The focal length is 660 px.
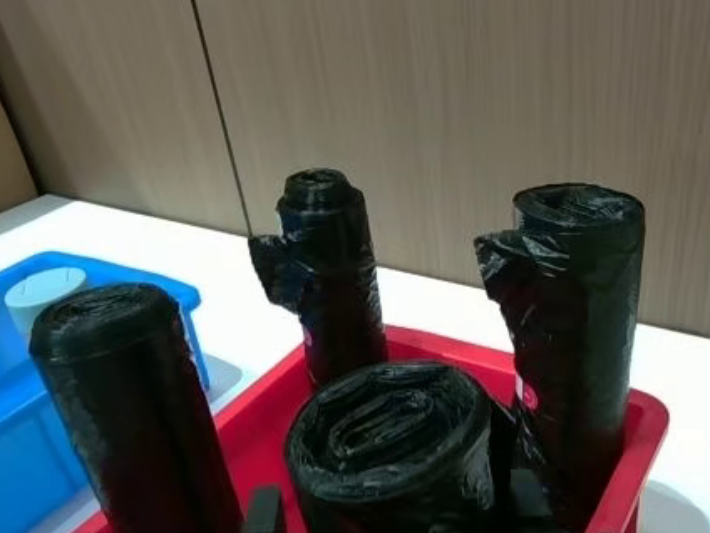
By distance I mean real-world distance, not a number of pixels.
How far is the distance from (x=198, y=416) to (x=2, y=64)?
2.438 ft

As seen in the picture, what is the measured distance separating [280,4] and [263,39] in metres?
0.036

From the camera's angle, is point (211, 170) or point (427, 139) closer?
point (427, 139)

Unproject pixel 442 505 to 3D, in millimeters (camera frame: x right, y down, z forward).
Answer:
(20, 53, 143)

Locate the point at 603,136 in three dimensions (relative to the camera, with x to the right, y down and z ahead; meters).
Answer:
(0.152, -0.079, 0.400)

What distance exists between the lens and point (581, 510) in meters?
0.251

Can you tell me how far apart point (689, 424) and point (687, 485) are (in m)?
0.047

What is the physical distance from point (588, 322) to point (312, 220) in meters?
0.120

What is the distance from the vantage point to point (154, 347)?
0.200 metres

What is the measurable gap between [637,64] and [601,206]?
0.636 feet

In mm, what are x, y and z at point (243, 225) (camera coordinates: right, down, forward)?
(-110, -40, 663)

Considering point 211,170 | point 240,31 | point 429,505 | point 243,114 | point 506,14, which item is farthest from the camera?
point 211,170

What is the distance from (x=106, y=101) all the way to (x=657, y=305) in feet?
1.894

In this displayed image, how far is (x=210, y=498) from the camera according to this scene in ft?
0.742

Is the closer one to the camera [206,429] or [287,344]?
[206,429]

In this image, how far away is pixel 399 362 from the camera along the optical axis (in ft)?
0.518

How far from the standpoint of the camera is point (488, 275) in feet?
0.765

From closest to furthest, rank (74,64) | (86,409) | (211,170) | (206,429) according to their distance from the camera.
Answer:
(86,409) → (206,429) → (211,170) → (74,64)

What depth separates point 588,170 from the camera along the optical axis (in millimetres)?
415

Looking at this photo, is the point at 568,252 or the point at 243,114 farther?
the point at 243,114

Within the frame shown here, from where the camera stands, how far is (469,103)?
17.61 inches

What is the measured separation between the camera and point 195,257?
0.641 meters

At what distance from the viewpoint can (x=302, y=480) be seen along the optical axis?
0.476 ft
